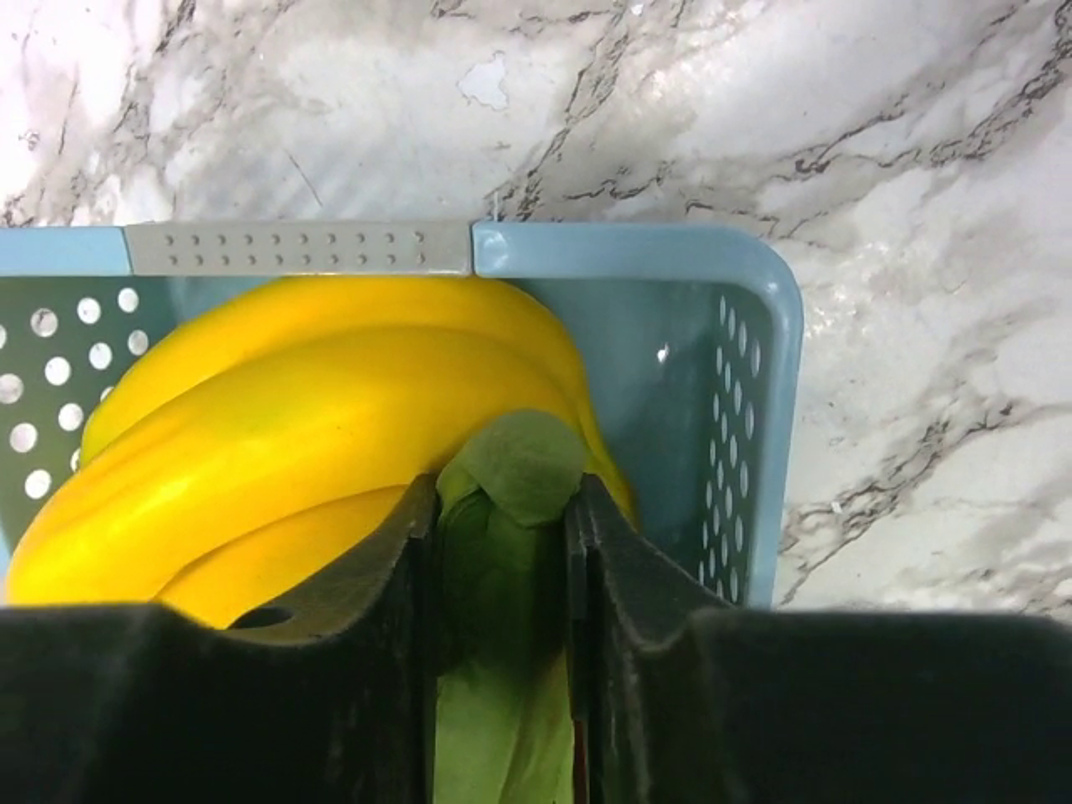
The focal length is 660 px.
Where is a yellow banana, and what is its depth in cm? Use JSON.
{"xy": [307, 426], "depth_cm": 13.8}
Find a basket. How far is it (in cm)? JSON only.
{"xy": [682, 317], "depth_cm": 21.2}
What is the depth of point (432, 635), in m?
0.103
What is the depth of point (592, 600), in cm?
7.9
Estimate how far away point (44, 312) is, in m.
0.189
